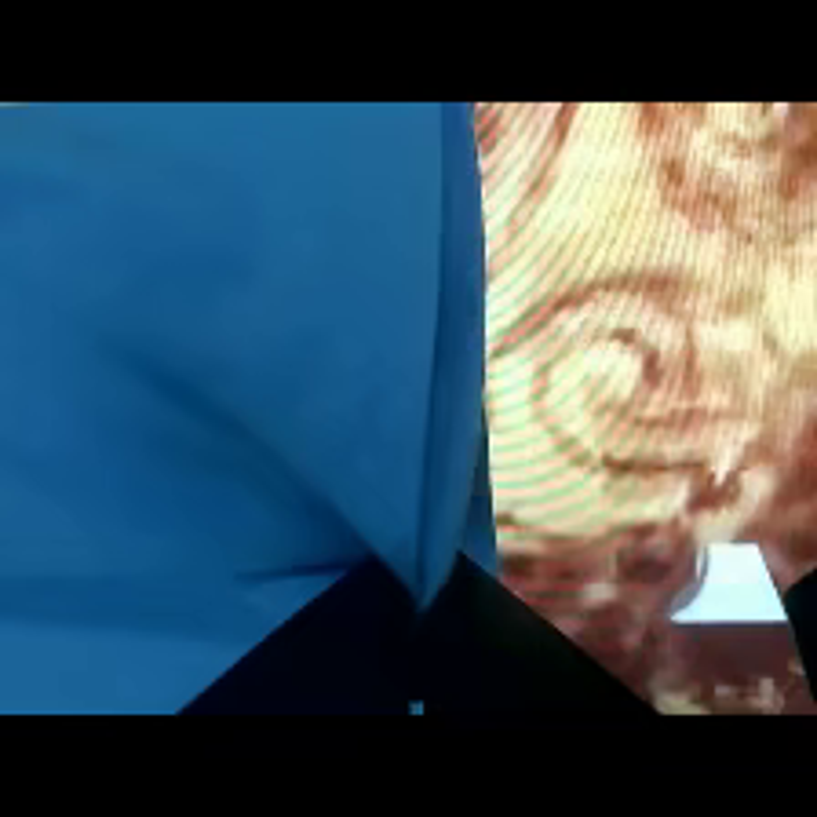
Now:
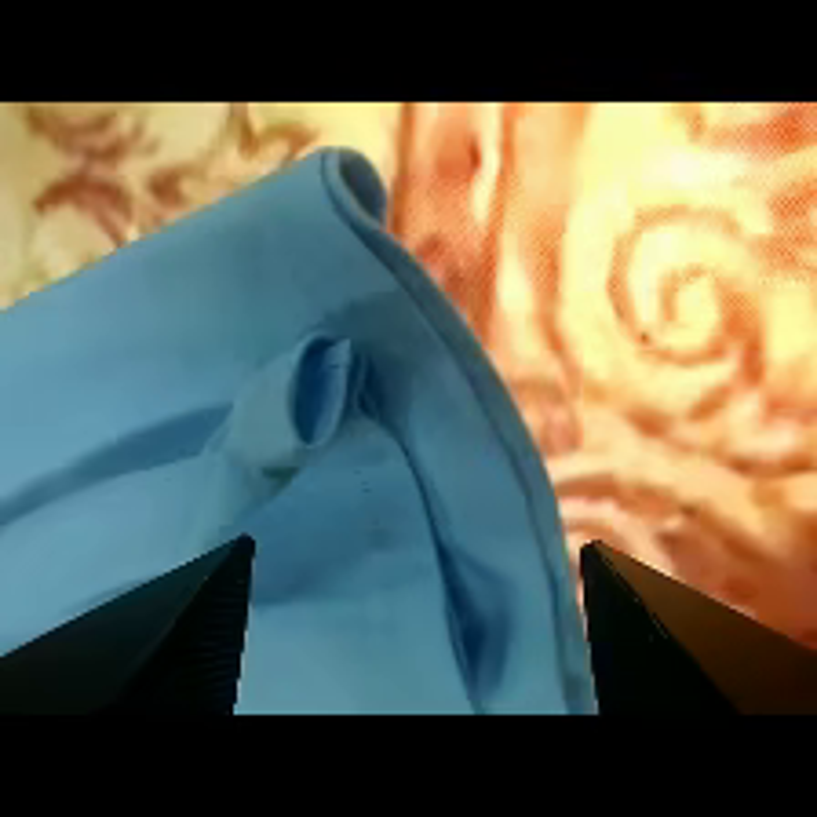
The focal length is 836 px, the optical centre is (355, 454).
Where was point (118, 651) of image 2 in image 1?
on the gripper
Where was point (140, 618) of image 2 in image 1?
on the gripper
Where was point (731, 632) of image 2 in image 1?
on the gripper
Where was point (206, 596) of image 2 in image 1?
on the gripper
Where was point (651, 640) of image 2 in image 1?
on the gripper
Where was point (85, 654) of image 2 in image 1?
on the gripper
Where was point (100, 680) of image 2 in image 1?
on the gripper
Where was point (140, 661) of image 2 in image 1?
on the gripper
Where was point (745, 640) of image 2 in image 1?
on the gripper
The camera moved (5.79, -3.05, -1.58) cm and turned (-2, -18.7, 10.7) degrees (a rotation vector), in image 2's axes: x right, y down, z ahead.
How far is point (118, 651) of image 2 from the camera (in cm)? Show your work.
Same point in image 1: it moves with the camera, so can't triangulate
Depth by eye ≈ 12.4 cm
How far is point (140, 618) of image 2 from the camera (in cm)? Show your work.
Same point in image 1: it moves with the camera, so can't triangulate
Depth by eye ≈ 13.4 cm
